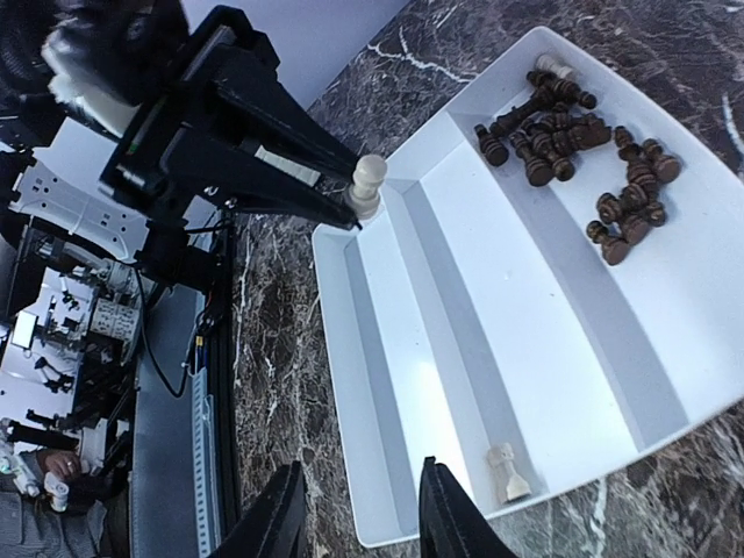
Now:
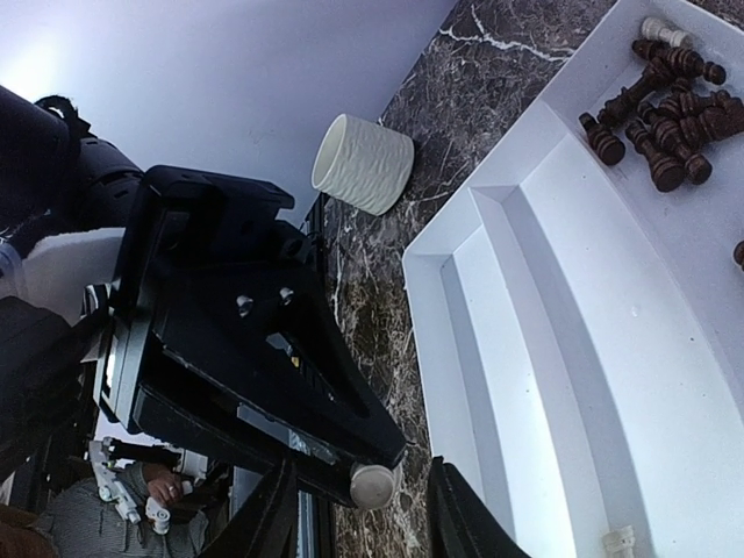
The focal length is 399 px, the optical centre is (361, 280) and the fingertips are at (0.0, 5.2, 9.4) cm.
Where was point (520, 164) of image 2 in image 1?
[421, 162]
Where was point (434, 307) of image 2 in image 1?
[338, 279]
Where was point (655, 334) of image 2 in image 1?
[522, 291]
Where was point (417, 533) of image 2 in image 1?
[320, 482]
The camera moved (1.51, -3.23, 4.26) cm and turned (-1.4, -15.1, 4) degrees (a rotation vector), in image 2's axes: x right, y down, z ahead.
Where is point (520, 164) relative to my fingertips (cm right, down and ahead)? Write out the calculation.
Match in image 1: (421, 162)
Lens distortion: too large to triangulate
Depth ≈ 24.9 cm
Right of the camera ≈ 10.8 cm
Down from the camera ≈ -7.9 cm
From the fingertips = (right, down, depth) - fingertips = (10.8, -7.9, 24.9) - (0.0, 5.2, 9.4) = (10.8, -13.1, 15.5) cm
Between the fingers? no
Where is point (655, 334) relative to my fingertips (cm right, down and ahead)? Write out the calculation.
Match in image 1: (522, 291)
Lens distortion: too large to triangulate
Depth ≈ 15.0 cm
Right of the camera ≈ 13.7 cm
Down from the camera ≈ 2.5 cm
From the fingertips = (right, down, depth) - fingertips = (13.7, 2.5, 15.0) - (0.0, 5.2, 9.4) = (13.7, -2.7, 5.6) cm
Between the fingers? no
